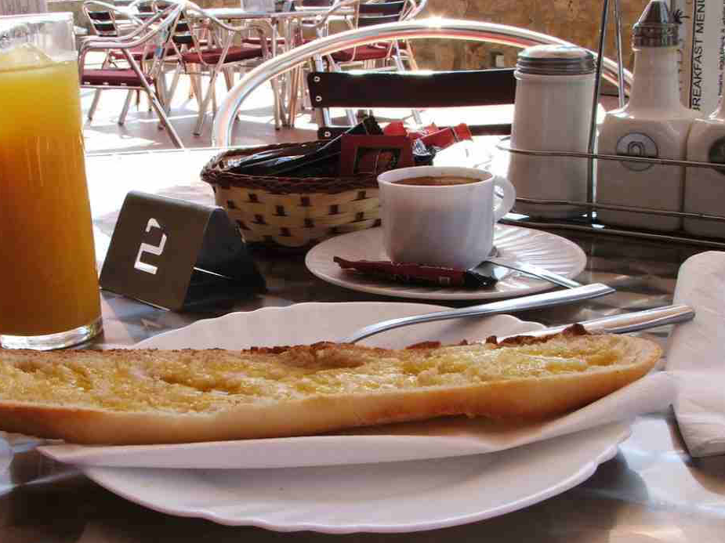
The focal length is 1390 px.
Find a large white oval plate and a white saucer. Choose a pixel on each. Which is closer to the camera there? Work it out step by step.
Large white oval plate: pixel (360, 483), depth ≈ 46.7 cm
White saucer: pixel (505, 247), depth ≈ 76.0 cm
Depths: 46.7 < 76.0
Closer: large white oval plate
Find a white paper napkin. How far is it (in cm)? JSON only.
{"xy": [377, 438], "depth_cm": 45.9}
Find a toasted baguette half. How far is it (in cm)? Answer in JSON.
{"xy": [267, 389], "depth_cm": 49.3}
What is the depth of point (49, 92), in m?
0.64
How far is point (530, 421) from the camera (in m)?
0.48
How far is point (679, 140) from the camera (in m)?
0.72
